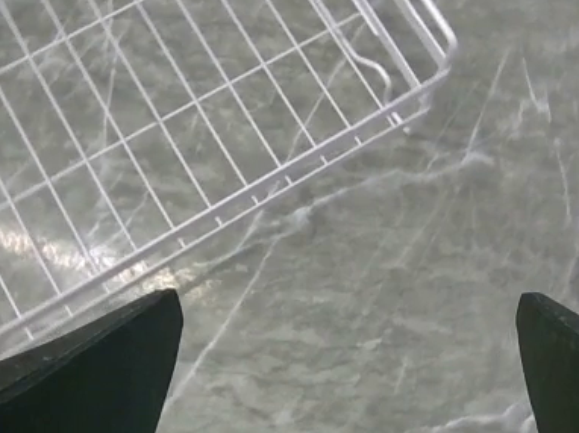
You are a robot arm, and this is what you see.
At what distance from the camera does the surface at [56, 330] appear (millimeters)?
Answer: 424 mm
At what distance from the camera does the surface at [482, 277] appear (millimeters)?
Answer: 418 mm
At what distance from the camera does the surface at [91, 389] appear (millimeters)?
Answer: 109 mm
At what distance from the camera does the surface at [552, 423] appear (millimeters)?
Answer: 116 mm
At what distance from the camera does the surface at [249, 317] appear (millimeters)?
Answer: 420 mm
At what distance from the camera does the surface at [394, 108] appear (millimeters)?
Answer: 431 mm
